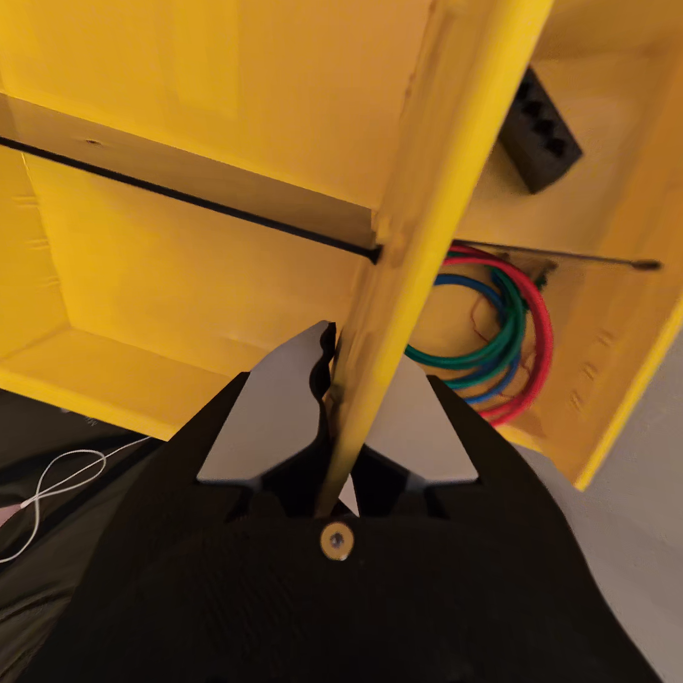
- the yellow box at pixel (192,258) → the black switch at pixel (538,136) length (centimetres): 22
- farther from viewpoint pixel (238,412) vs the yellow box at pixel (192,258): yellow box at pixel (192,258)
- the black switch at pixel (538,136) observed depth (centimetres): 18
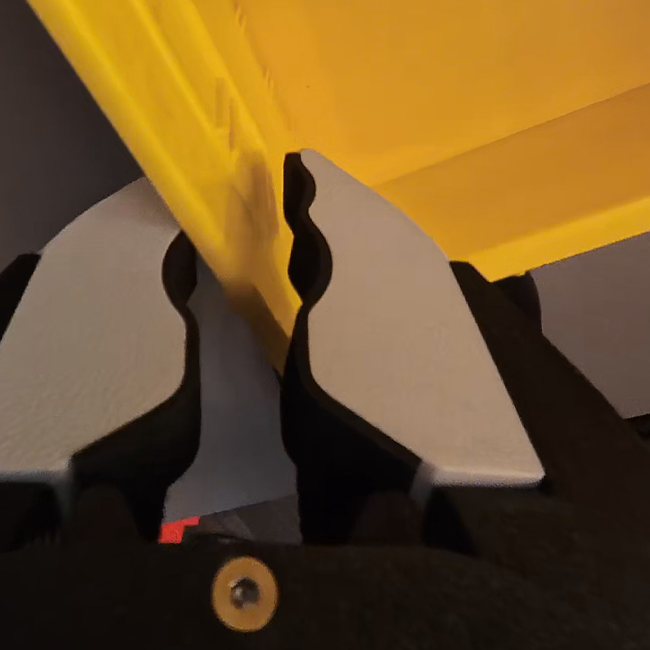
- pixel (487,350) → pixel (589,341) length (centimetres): 26
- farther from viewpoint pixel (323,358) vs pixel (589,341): pixel (589,341)
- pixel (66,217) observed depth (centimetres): 21
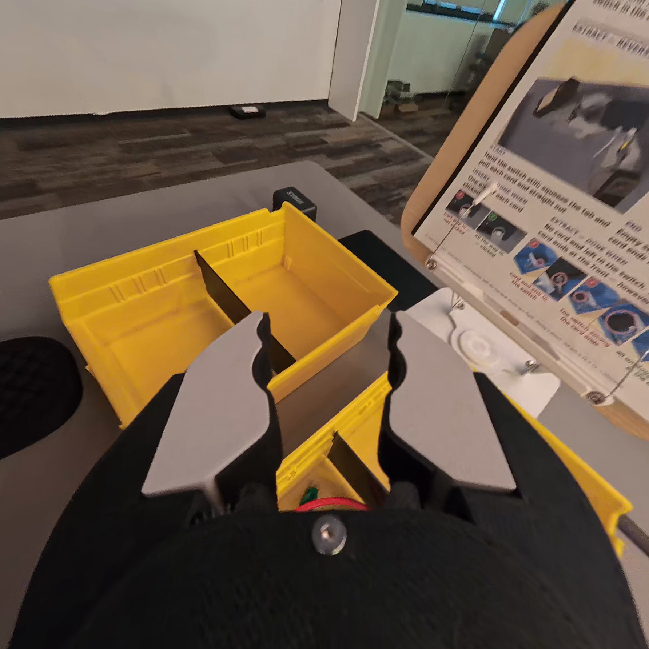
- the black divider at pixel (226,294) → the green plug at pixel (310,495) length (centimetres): 24
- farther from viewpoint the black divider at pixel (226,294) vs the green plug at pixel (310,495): black divider
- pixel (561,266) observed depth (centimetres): 26
